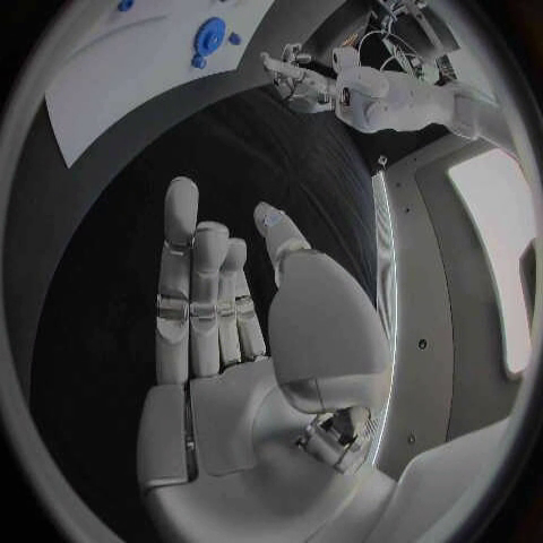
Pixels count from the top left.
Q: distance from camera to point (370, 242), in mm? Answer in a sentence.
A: Seen from the camera, point (370, 242) lies at a depth of 1285 millimeters.
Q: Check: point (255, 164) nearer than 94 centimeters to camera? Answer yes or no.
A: Yes
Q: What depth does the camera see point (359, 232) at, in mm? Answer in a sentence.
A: The distance from the camera to point (359, 232) is 1168 millimeters.
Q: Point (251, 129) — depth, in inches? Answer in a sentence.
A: Point (251, 129) is at a depth of 28.0 inches.
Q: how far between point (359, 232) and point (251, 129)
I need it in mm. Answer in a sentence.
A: The distance from point (359, 232) to point (251, 129) is 1061 millimeters.
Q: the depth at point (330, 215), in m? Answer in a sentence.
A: From the viewpoint of this photo, point (330, 215) is 0.961 meters away.
